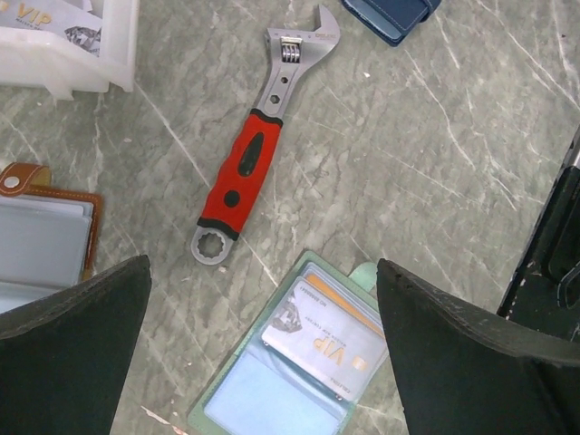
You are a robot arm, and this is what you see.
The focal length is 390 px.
(1) How far away from the viewer does the brown-edged folder at [13, 236] sit in cm? A rough figure will do. Tell me briefly.
Solution: 28 centimeters, roughly.
(2) Now determine: the surface at [508, 343] or the surface at [96, 139], which is farther from the camera? Answer in a sentence.
Solution: The surface at [96, 139] is further.
(3) What depth does the camera see the VIP credit card at [321, 340] at in cm? A rough figure will do. Tell me briefly.
Solution: 30 centimeters from the camera.
(4) Which is the closer of the two, the surface at [369, 116] or the surface at [209, 379]? Answer in a sentence.
Solution: The surface at [209, 379] is nearer.
(5) Taking 20 centimeters as the threshold, is the surface at [492, 243] beyond it from the camera? True or false?
Solution: true
(6) ok so the surface at [466, 372] and the surface at [420, 373], which one is further away from the camera in this shot
Answer in a sentence.
Solution: The surface at [420, 373] is deeper.
(7) Please give distance of the brown-edged folder at [13, 236] from the VIP credit card at [321, 340]. Use cm. A rough figure will do. Tell me briefly.
Solution: Somewhere around 24 centimeters.
(8) Length of the straight line joining the surface at [96, 139] and the surface at [420, 373] in cm? A rough figure will do. Tell me briefly.
Solution: 30 centimeters
